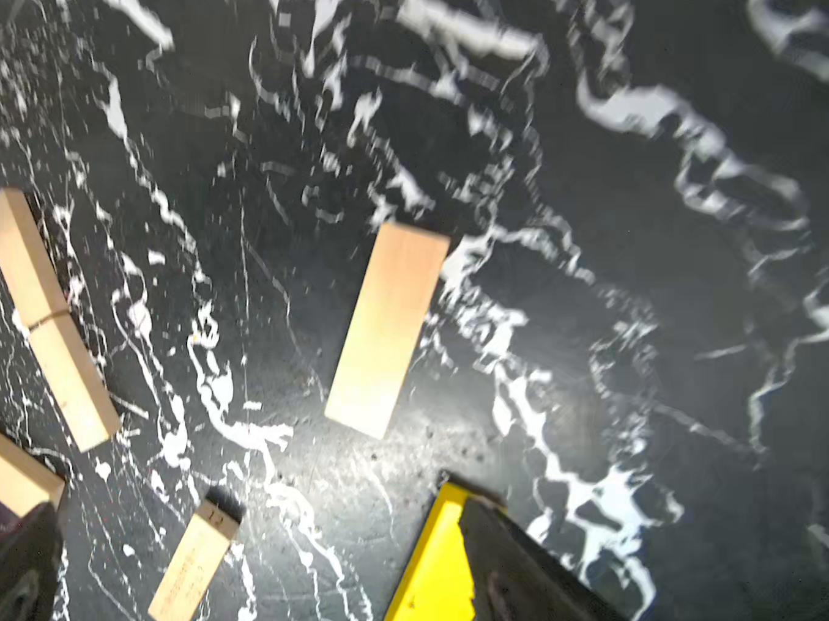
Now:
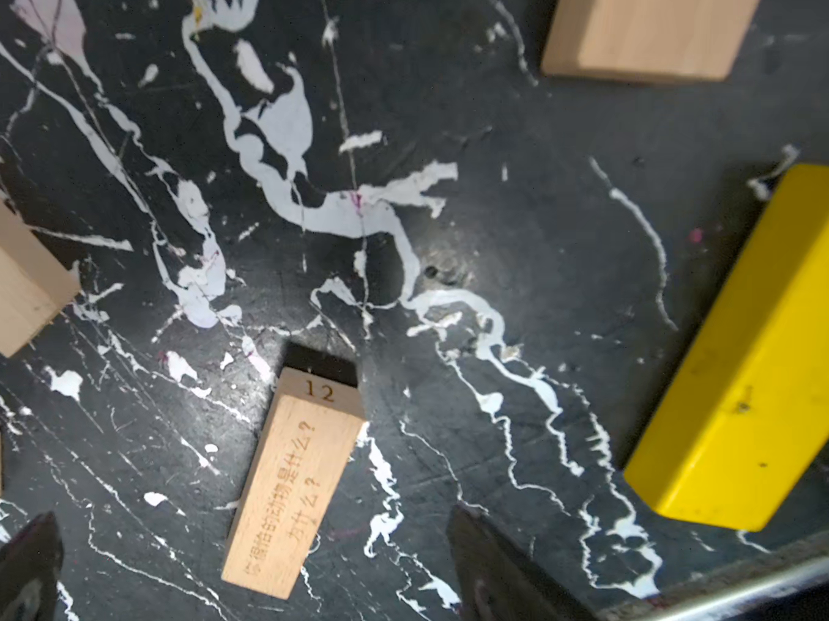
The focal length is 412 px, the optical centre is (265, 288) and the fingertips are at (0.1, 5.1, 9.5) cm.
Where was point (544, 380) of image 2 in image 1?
[334, 554]
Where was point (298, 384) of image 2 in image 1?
[206, 510]
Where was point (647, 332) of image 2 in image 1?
[386, 547]
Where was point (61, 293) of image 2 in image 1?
[112, 429]
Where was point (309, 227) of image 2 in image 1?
[226, 436]
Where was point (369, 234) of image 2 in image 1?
[252, 448]
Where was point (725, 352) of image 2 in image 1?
[412, 572]
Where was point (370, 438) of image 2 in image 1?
[243, 556]
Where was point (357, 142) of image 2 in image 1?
[250, 405]
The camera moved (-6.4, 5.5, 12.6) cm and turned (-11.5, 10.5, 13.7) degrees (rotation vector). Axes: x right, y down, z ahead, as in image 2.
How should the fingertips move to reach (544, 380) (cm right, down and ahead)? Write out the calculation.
Same point in image 1: (334, 554)
Lens distortion: small
Corrected for the turn = (334, 554) rotated by (11.5, -10.5, -13.7) degrees = (300, 433)
Parallax in x = 300 − 544 = -244 px
Pixels from centre = 300 − 265 = 35 px
Depth = (focal length × move right − pixels from centre × move ahead) / parallax = (412 × (-6.4) − 35 × 12.6) / (-244) = (-2636.8 − 441) / (-244) = -3077.8 / (-244) = 12.6 cm
Right of the camera ≈ 8.6 cm
Down from the camera ≈ 2.6 cm
Offset = (right, down, depth) − fingertips = (8.6, 2.6, 12.6) − (0.1, 5.1, 9.5) = (8.5, -2.5, 3.1) cm
Would closing now pinch that exact spot? no
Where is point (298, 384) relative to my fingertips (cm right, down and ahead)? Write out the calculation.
Same point in image 1: (206, 510)
Lens distortion: small
Corrected for the turn = (206, 510) rotated by (11.5, -10.5, -13.7) degrees = (178, 434)
Parallax in x = 178 − 298 = -120 px
Pixels from centre = 178 − 265 = -87 px
Depth = (focal length × move right − pixels from centre × move ahead) / parallax = (412 × (-6.4) − (-87) × 12.6) / (-120) = (-2636.8 − (-1096.2)) / (-120) = -1540.6 / (-120) = 12.8 cm
Right of the camera ≈ 1.0 cm
Down from the camera ≈ 2.8 cm
Offset = (right, down, depth) − fingertips = (1.0, 2.8, 12.8) − (0.1, 5.1, 9.5) = (0.9, -2.3, 3.3) cm
Would closing now pinch that exact spot? no
